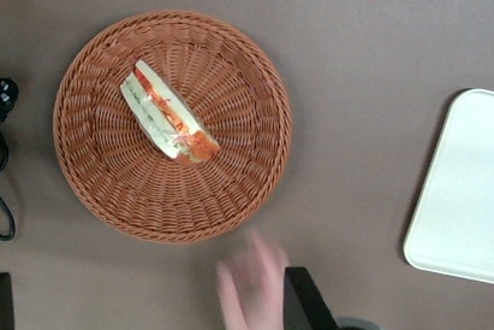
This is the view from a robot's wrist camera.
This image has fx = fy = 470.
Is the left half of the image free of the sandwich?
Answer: no
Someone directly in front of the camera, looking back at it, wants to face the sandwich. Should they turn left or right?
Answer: right
